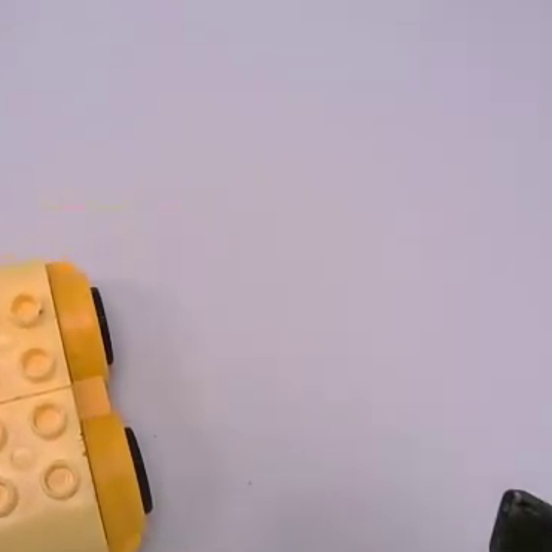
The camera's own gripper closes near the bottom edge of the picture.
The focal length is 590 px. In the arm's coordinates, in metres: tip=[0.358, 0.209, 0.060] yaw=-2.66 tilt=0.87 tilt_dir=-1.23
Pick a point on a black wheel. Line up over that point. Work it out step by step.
Black wheel: pixel (131, 436)
Where the gripper would land: (163, 546)
Gap right in the picture: about -0.012 m
Gap up in the picture: about 0.029 m
Picture right, in the arm's axes = (cos(yaw), sin(yaw)) = (cos(-2.66), sin(-2.66)) = (-0.886, -0.463)
Picture up, in the arm's axes = (-sin(yaw), cos(yaw)) = (0.463, -0.886)
Move = gap right * picture right + gap up * picture up = -0.012 * (-0.886, -0.463) + 0.029 * (0.463, -0.886) = (0.024, -0.020) m
New position = tip + move = (0.358, 0.209) + (0.024, -0.020) = (0.382, 0.189) m
Distance to move = sqrt(0.024^2 + (-0.020)^2) = 0.031 m
Lined up to begin with (within 0.02 m)? 0.031 >= 0.02, so no
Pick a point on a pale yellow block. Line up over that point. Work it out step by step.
Pale yellow block: pixel (34, 522)
Where the gripper would land: (163, 546)
Gap right in the picture: about -0.035 m
Gap up in the picture: about 0.004 m
Picture right, in the arm's axes = (cos(yaw), sin(yaw)) = (cos(-2.66), sin(-2.66)) = (-0.886, -0.463)
Picture up, in the arm's axes = (-sin(yaw), cos(yaw)) = (0.463, -0.886)
Move = gap right * picture right + gap up * picture up = -0.035 * (-0.886, -0.463) + 0.004 * (0.463, -0.886) = (0.033, 0.013) m
New position = tip + move = (0.358, 0.209) + (0.033, 0.013) = (0.391, 0.222) m
Distance to move = sqrt(0.033^2 + 0.013^2) = 0.035 m
Lined up to begin with (within 0.02 m)? 0.035 >= 0.02, so no
